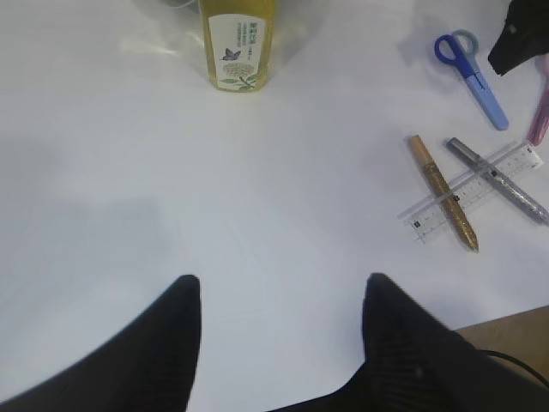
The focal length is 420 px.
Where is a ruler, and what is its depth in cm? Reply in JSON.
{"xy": [515, 159], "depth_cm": 44.2}
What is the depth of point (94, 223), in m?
0.391
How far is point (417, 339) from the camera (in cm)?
8.4
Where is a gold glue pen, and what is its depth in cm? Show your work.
Position in the image: (450, 206)
Edge pixels: (412, 137), (476, 252)
Span in the image = √((476 - 412)² + (252 - 137)²) = 132 px
Actual span ≈ 12.9 cm
Distance = focal length × actual span / span in the image = 420 × 12.9 / 132 = 41.0 cm
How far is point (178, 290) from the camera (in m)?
0.105
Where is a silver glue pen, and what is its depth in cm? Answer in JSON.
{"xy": [486, 171], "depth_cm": 43.4}
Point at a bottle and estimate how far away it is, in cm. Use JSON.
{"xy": [237, 25], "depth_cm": 32.3}
